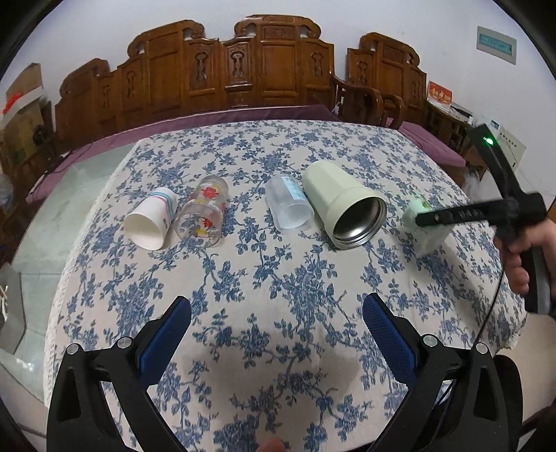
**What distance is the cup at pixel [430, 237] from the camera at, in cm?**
Looks like 23.2 cm.

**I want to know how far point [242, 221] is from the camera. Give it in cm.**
It's about 33.0 cm away.

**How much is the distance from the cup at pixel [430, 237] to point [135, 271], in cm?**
Somewhere around 41.6 cm.

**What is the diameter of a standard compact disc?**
12 cm

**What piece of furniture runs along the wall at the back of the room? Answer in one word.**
Sofa

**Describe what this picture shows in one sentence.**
A hand on the right holds a black gripper near a row of cylindrical containers lying or standing on a cloth-covered surface, with carved wooden seating behind.

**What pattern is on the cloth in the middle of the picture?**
It has small dark blue floral sprigs scattered over a white background.

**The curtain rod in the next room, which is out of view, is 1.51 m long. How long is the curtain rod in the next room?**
1.51 m

